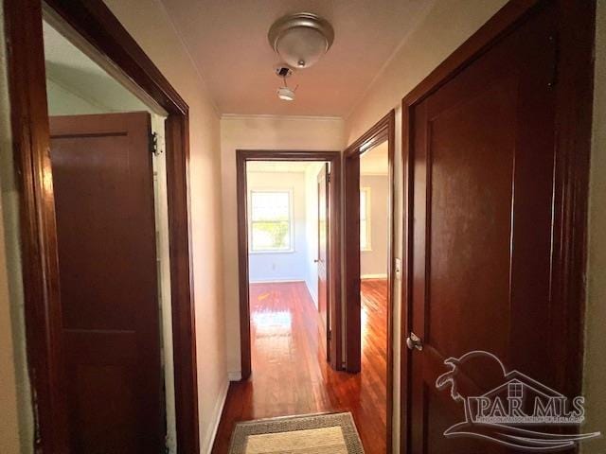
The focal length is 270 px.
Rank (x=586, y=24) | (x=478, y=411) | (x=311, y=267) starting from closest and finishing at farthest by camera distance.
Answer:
(x=586, y=24)
(x=478, y=411)
(x=311, y=267)

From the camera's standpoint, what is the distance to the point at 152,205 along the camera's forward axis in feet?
4.10

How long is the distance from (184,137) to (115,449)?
158 cm

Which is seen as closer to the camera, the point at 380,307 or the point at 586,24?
the point at 586,24

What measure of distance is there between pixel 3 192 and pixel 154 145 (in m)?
0.92

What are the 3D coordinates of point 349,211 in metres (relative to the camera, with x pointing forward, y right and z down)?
(2.27, 0.40, -0.13)

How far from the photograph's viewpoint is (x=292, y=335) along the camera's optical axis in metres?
3.15

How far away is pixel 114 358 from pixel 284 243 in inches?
177

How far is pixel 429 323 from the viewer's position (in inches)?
44.5

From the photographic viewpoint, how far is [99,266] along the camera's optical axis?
126 centimetres

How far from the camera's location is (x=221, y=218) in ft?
7.20

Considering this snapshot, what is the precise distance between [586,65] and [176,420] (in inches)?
77.5

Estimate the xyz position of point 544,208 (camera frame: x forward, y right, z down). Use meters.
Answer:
(0.65, 0.59, -0.04)

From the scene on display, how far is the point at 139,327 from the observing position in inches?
50.6

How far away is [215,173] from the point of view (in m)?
2.01

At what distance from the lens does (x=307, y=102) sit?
1.97 meters

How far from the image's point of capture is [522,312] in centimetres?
72

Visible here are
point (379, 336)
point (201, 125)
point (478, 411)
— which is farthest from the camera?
point (379, 336)

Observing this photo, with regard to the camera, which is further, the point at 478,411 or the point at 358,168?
the point at 358,168

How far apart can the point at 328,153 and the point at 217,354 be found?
1.83 m

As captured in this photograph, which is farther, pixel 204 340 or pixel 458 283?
pixel 204 340

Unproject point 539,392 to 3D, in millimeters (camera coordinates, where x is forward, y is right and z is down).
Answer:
(687, 609, 429)

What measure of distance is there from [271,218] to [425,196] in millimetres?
4726
